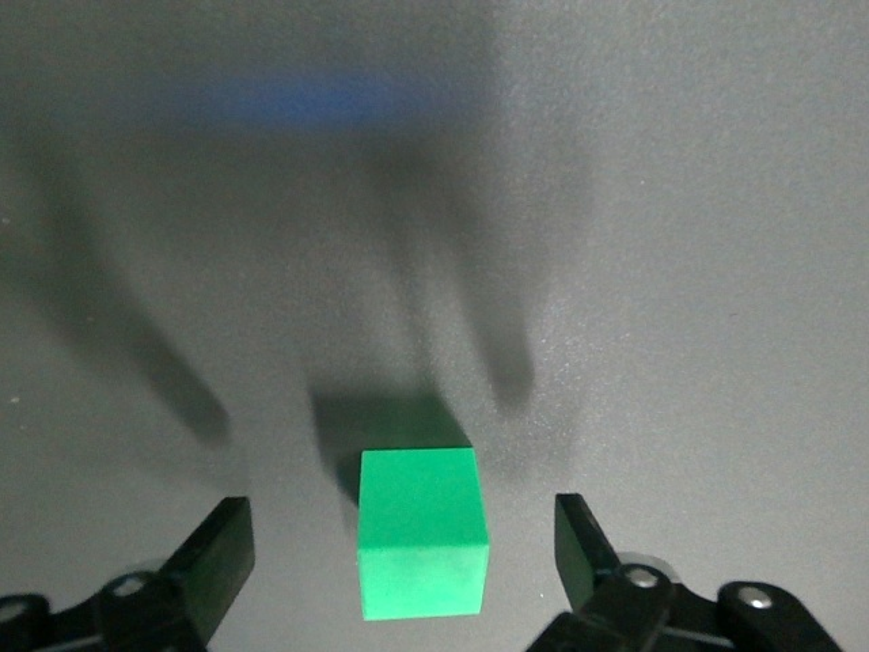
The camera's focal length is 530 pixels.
(1) fingertips to the green cube at (421, 533) under 1.2 cm? Yes or no?
Solution: No.
